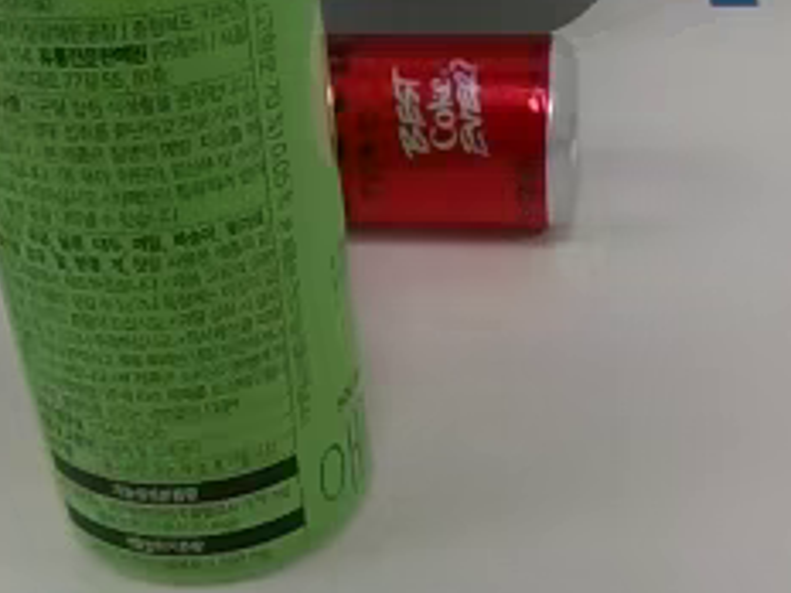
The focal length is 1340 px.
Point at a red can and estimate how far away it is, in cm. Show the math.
Position in the image: (410, 131)
Edges: (451, 39), (451, 226)
Apparent size = 226 - 39 = 187 px
Actual size ≈ 5.0 cm
Distance = focal length · actual size / apparent size = 1340 · 5.0 / 187 = 35.8 cm
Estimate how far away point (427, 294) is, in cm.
35.1
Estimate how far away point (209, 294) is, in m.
0.225
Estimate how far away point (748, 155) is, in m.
0.418
